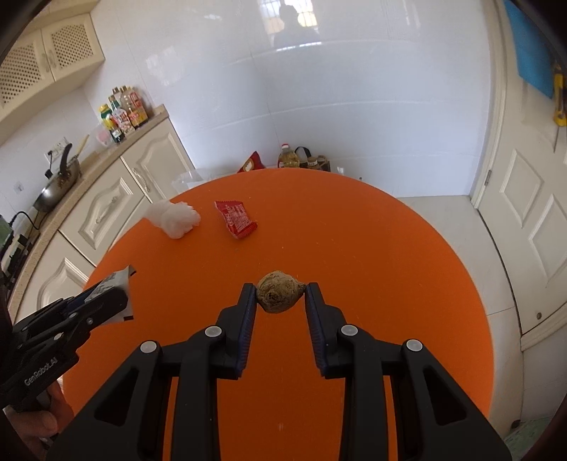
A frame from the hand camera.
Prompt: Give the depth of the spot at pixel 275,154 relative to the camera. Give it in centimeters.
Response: I'd estimate 111.8 centimeters.

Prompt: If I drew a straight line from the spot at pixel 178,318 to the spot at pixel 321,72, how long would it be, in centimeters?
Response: 100.7 centimeters

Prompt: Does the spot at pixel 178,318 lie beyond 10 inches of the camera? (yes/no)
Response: no

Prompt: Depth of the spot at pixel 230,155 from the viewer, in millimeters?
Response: It's roughly 1149 millimeters from the lens.

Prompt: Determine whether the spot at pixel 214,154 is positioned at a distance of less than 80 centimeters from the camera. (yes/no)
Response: no

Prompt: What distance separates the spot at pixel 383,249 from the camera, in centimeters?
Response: About 19.9 centimeters from the camera.

